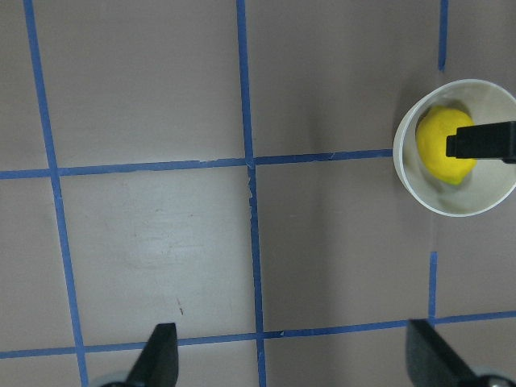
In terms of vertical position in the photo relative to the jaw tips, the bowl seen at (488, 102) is further up.
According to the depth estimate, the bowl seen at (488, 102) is 16.6 inches from the camera.
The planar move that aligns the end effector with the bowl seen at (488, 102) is 9.6 inches right and 5.2 inches up.
